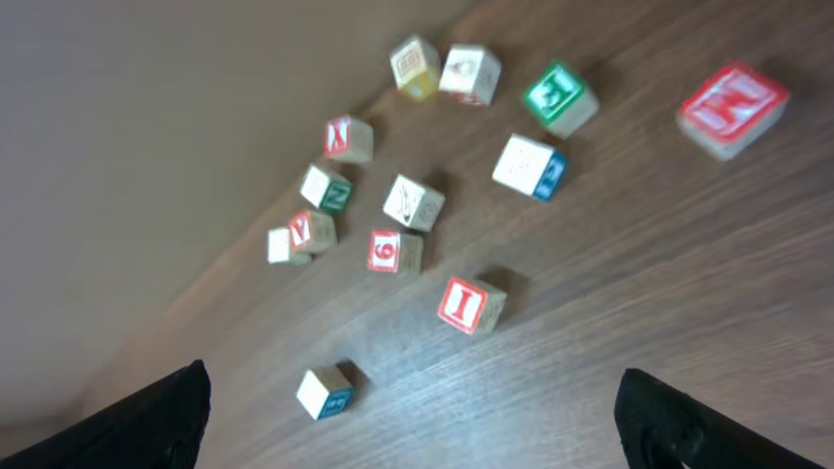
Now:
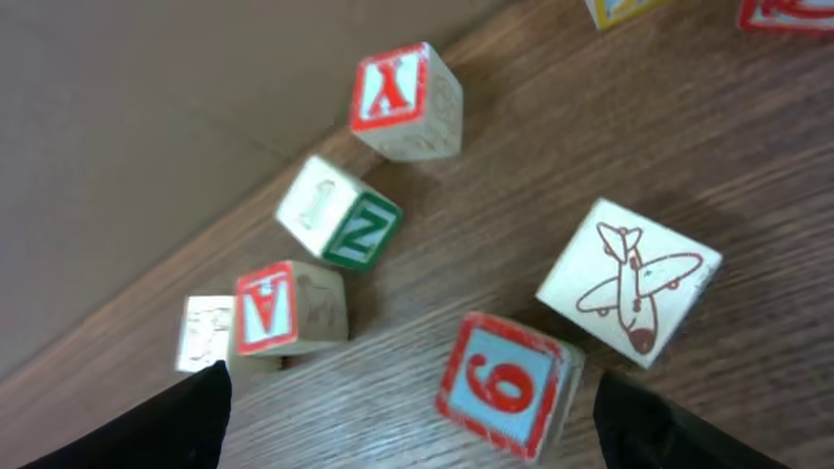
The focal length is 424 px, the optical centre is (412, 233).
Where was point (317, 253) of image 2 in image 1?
[317, 206]
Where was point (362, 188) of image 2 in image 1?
[332, 178]
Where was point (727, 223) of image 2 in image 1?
[456, 178]
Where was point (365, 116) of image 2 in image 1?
[329, 148]
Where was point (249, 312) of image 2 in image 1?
[294, 233]
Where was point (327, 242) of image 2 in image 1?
[321, 201]
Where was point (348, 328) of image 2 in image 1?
[336, 237]
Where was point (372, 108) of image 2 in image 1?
[332, 145]
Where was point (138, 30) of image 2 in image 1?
[241, 129]
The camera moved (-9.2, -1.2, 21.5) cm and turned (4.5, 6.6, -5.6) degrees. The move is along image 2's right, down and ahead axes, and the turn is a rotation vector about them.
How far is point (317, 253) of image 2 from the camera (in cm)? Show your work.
In image 1: (317, 206)
Lens distortion: small
With the camera's turn undone = (317, 206) rotated by (-4.5, -6.6, 5.6) degrees = (266, 227)
Shift in x = 266 − 317 = -51 px
Pixels from centre = 266 − 412 = -146 px
Depth = (focal length × move right − pixels from centre × move ahead) ÷ shift = (424 × (-9.2) − (-146) × 21.5) ÷ (-51) = (-3900.8 − (-3139)) ÷ (-51) = -761.8 ÷ (-51) = 14.9 cm
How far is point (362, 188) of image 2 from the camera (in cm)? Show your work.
In image 1: (332, 178)
Lens distortion: small
With the camera's turn undone = (332, 178) rotated by (-4.5, -6.6, 5.6) degrees = (285, 200)
Shift in x = 285 − 362 = -77 px
Pixels from centre = 285 − 412 = -127 px
Depth = (focal length × move right − pixels from centre × move ahead) ÷ shift = (424 × (-9.2) − (-127) × 21.5) ÷ (-77) = (-3900.8 − (-2730.5)) ÷ (-77) = -1170.3 ÷ (-77) = 15.2 cm
